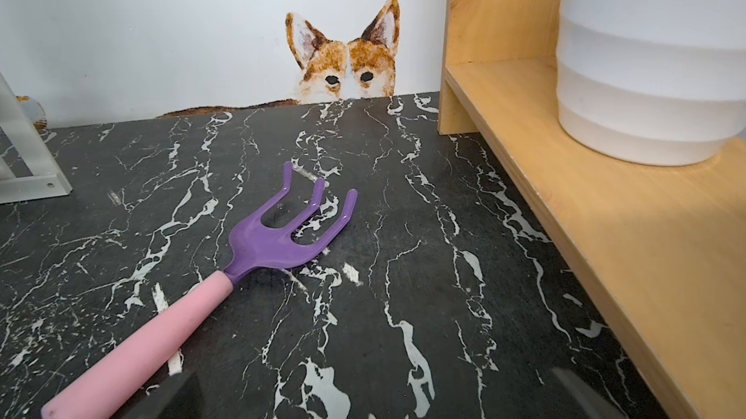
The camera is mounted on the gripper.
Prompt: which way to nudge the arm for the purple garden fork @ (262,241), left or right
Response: Left

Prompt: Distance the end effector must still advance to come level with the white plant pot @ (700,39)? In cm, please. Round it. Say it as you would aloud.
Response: Eleven centimetres

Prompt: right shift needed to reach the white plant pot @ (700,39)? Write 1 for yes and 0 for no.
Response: 1

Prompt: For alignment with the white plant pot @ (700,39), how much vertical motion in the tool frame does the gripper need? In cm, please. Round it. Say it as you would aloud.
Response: Up by seven centimetres

